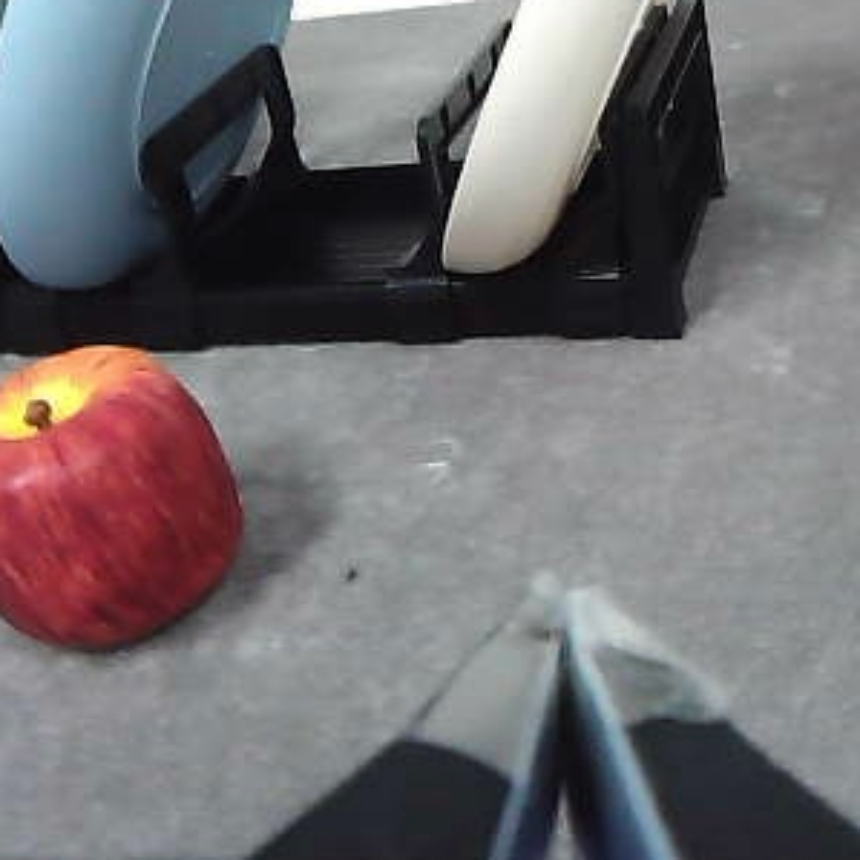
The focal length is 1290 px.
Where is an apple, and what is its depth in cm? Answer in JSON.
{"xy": [87, 504], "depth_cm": 30.8}
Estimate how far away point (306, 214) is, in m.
0.533
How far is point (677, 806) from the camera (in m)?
0.087
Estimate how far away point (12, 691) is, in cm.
33.3
